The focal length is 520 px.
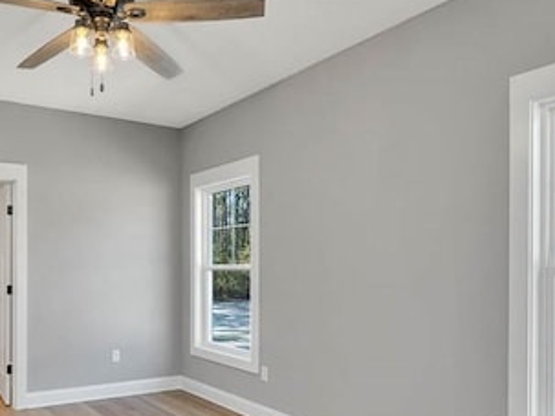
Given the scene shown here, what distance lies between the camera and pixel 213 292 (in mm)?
4933

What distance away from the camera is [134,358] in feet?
15.4

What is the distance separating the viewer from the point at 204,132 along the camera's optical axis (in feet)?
16.4

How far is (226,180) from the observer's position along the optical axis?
15.3 feet

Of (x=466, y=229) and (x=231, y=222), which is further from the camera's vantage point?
(x=231, y=222)

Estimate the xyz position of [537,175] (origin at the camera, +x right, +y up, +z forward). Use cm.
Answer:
(115, 12, 275)

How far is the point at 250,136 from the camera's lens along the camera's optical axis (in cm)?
444

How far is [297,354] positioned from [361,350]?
0.59 meters

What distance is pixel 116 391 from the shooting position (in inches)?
177

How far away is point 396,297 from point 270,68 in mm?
1826

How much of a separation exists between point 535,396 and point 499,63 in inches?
63.0

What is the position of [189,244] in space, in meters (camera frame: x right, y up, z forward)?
(-0.89, -0.37, 5.07)

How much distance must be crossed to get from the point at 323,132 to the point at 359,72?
0.44m

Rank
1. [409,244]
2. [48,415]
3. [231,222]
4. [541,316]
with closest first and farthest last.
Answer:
1. [541,316]
2. [409,244]
3. [48,415]
4. [231,222]

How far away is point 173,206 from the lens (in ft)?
16.9

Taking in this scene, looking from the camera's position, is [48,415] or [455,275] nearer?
[455,275]

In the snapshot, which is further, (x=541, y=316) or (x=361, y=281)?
(x=361, y=281)

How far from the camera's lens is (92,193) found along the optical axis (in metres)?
4.61

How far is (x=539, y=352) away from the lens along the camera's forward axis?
266 centimetres

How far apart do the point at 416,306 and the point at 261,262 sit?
1417 mm

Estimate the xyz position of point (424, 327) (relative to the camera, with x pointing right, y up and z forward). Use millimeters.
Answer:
(783, -680, 3073)

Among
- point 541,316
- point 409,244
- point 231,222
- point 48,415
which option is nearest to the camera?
point 541,316

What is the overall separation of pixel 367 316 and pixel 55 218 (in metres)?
2.77
